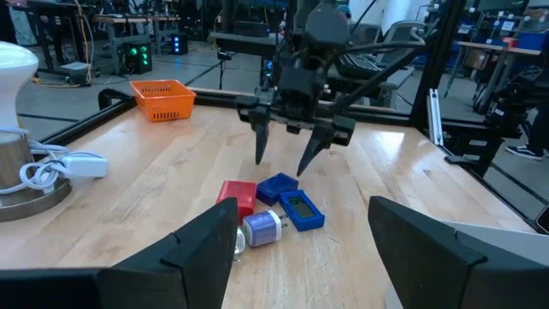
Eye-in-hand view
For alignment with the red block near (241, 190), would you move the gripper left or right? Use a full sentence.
With respect to the fingers, the red block near (241, 190) is located on the left.
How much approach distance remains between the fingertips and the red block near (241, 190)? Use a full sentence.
Projected onto the approach axis, the distance from the fingertips to the red block near (241, 190) comes to 22.3 cm.
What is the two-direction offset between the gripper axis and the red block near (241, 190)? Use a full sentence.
Aligning the claw with the red block near (241, 190) in the gripper's frame takes 5.6 cm left and 10.5 cm down.
